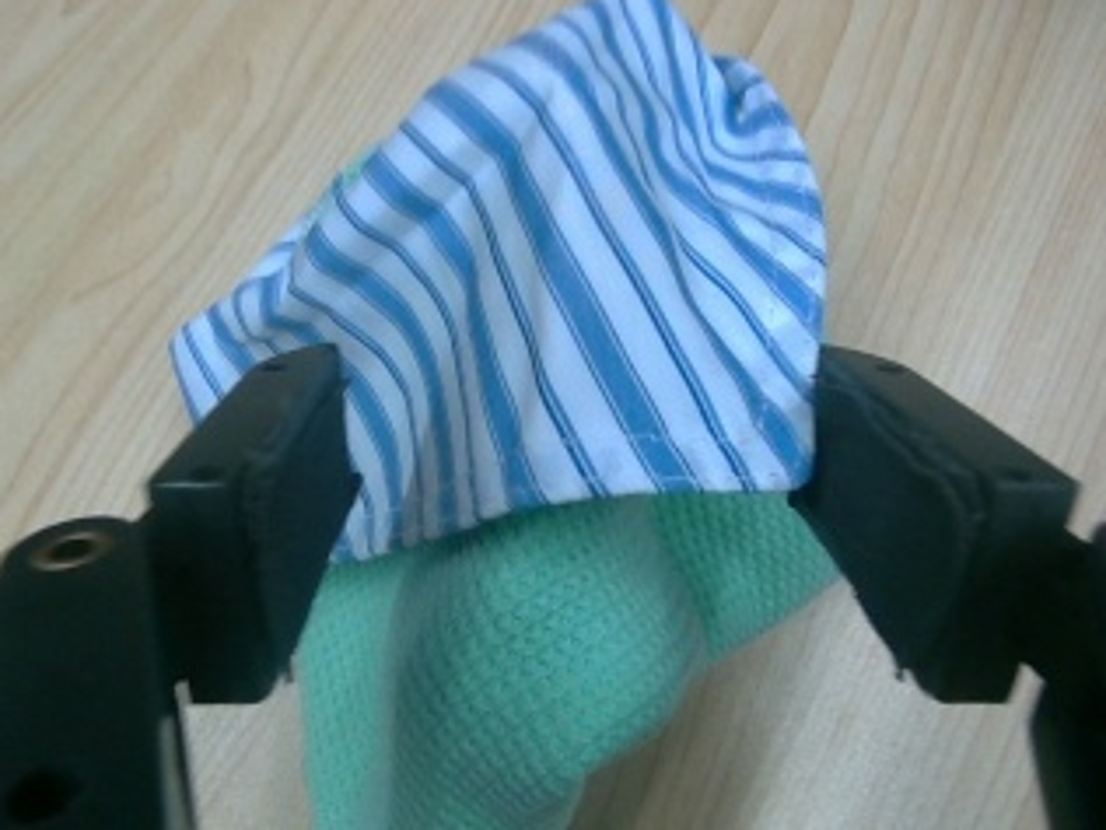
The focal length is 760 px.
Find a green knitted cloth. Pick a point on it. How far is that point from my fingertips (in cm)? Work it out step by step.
Where the fingertips would meet: pixel (586, 423), depth ≈ 11.2 cm
Green knitted cloth: pixel (509, 646), depth ≈ 9.2 cm
Forward = object depth − fingertip depth = 9.2 − 11.2 = -2.0 cm
Right of the fingertips ≈ -1.1 cm
Down from the fingertips ≈ 2.6 cm
Total distance = √(forward² + right² + down²) = √((-2.0)² + (-1.1)² + 2.6²) = 3.5 cm
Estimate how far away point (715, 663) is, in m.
0.146
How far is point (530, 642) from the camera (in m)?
0.090
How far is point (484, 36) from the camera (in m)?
0.197
